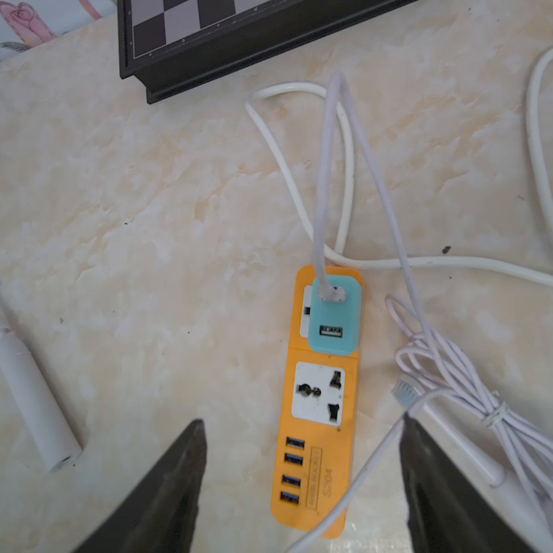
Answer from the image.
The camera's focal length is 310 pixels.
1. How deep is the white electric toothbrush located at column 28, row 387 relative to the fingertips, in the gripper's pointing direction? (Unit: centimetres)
About 13.7 cm, forward only.
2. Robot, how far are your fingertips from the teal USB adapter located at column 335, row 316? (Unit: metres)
0.079 m from the fingertips.
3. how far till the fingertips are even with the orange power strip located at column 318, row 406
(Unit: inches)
About 3.2 in along the axis.
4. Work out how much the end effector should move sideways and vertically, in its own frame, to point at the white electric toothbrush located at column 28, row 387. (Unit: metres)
To line the gripper up with the white electric toothbrush located at column 28, row 387 in its own frame, it should move 0.248 m left and 0.127 m down.
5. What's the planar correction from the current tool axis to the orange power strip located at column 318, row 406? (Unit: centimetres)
The sideways and vertical offset from the gripper's axis to the orange power strip located at column 318, row 406 is 0.9 cm right and 8.1 cm down.
